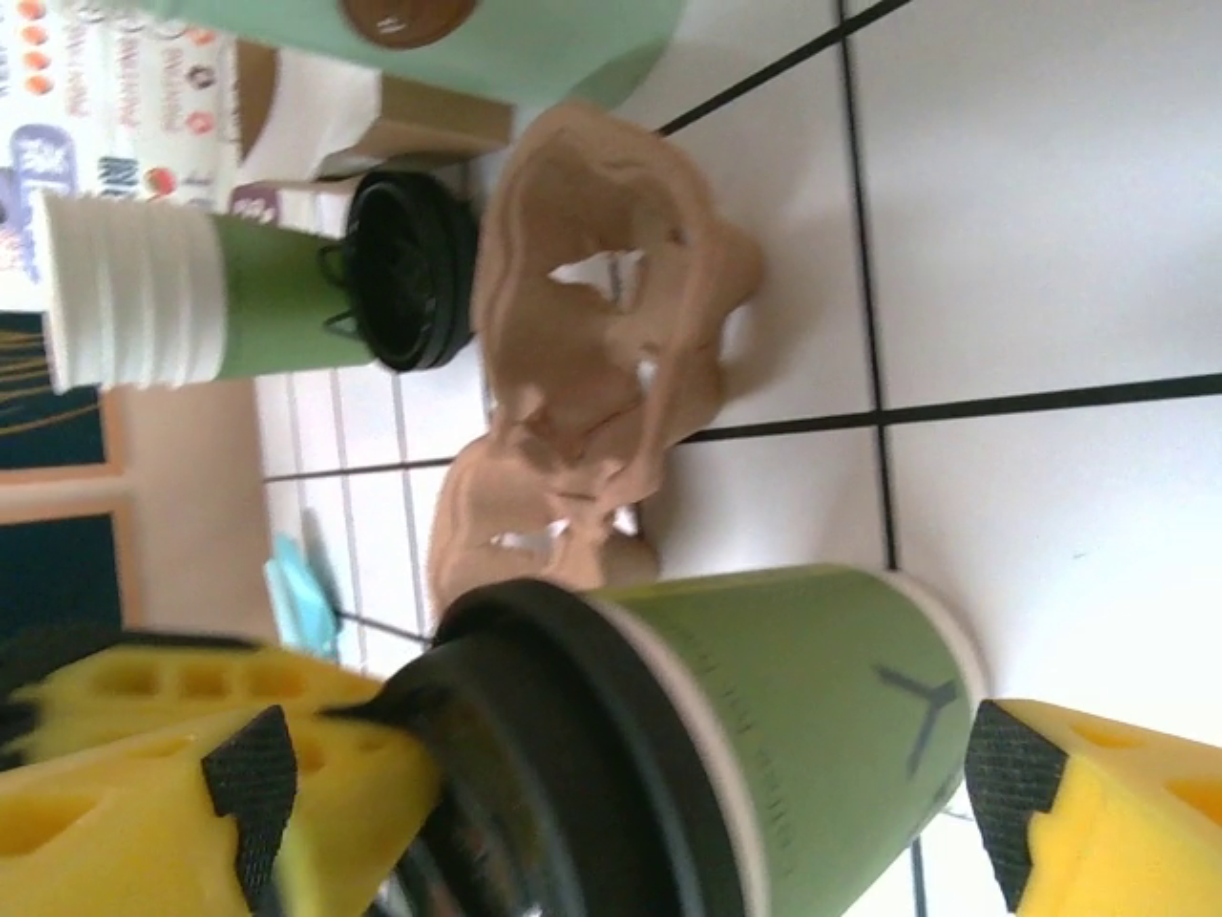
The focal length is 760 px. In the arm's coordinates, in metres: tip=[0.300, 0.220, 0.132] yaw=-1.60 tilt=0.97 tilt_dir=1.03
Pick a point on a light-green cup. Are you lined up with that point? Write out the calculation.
Light-green cup: at (825, 686)
Spot straight below the gripper: (1049, 595)
Gap right in the image ~ -0.011 m
Gap up in the image ~ -0.008 m
Image right, in the arm's axes = (cos(yaw), sin(yaw)) = (cos(-1.60), sin(-1.60)) = (-0.029, -1.000)
Image up, in the arm's axes = (-sin(yaw), cos(yaw)) = (1.000, -0.029)
Move = gap right * image right + gap up * image up = -0.011 * (-0.029, -1.000) + (-0.008) * (1.000, -0.029) = (-0.008, 0.011) m
Goal = tip + move = (0.300, 0.220) + (-0.008, 0.011) = (0.292, 0.231) m
Distance to move = sqrt((-0.008)**2 + 0.011**2) = 0.014 m
Lined up (within 0.02 m)? 0.014 < 0.02, so yes
